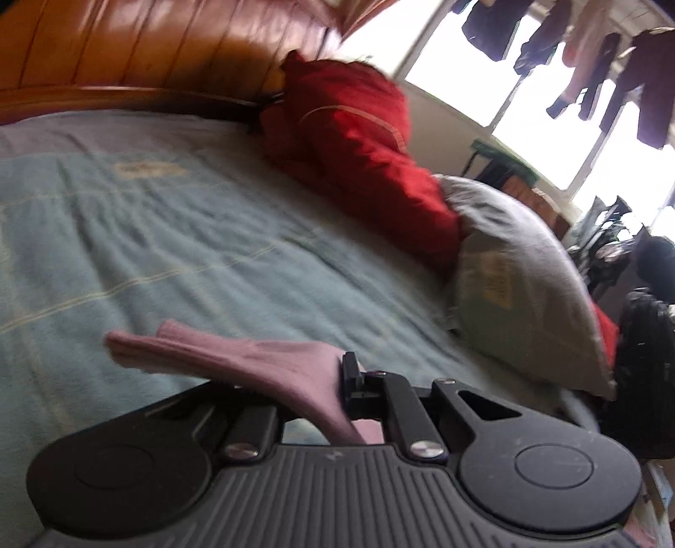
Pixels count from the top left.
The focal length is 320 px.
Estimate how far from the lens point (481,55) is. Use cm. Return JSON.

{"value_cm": 169.1}

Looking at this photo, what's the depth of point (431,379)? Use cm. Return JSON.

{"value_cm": 32.0}

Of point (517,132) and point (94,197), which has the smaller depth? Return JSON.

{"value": "point (94,197)"}

